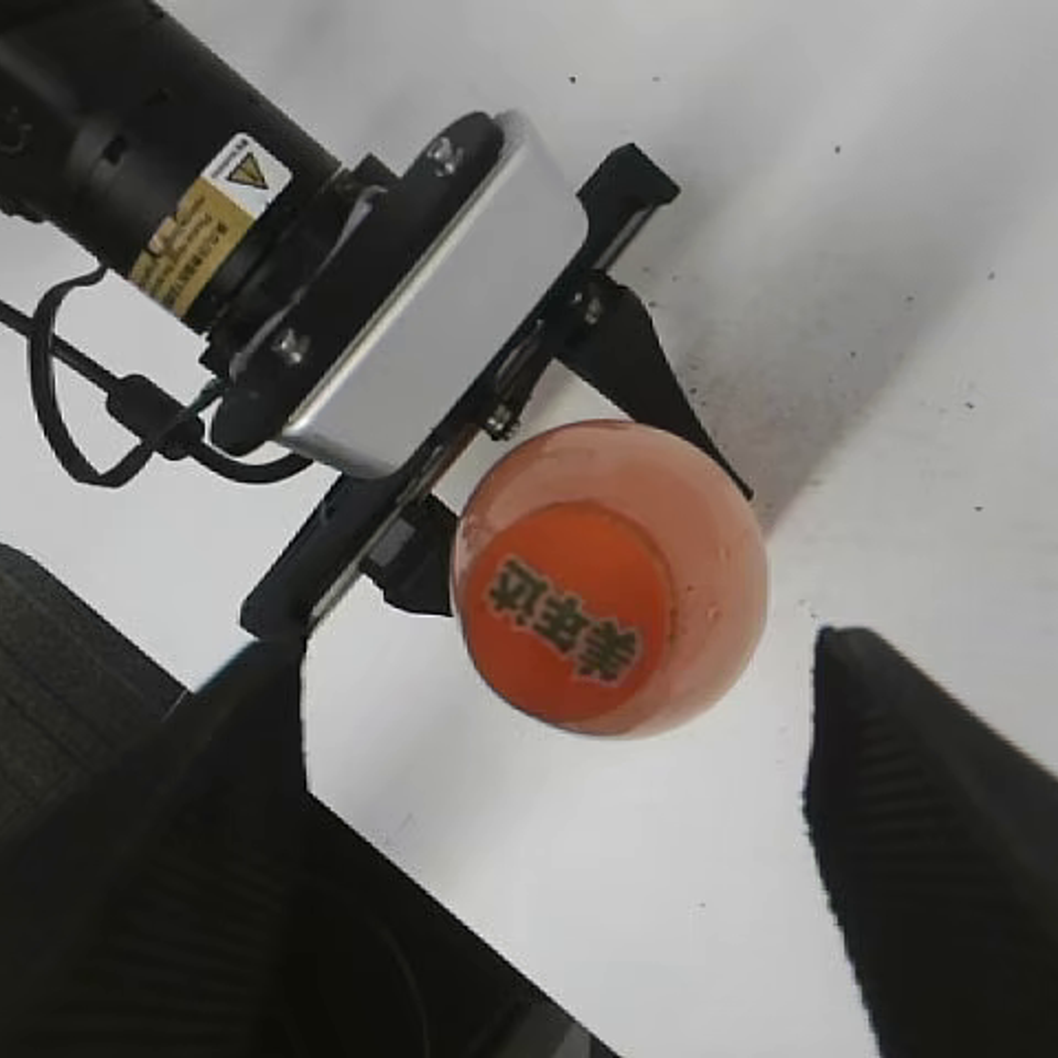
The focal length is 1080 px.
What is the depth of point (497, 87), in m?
0.393
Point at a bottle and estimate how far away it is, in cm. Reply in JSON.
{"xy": [611, 585], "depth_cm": 14.4}
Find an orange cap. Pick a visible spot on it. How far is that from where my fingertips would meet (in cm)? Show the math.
Where the fingertips would meet: pixel (558, 717), depth ≈ 12.1 cm
Orange cap: pixel (567, 596), depth ≈ 14.4 cm
Forward = object depth − fingertip depth = 14.4 − 12.1 = 2.3 cm
Right of the fingertips ≈ 0.1 cm
Down from the fingertips ≈ -1.1 cm
Distance = √(forward² + right² + down²) = √(2.3² + 0.1² + (-1.1)²) = 2.6 cm
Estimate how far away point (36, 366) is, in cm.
30.3
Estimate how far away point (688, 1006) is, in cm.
38.5
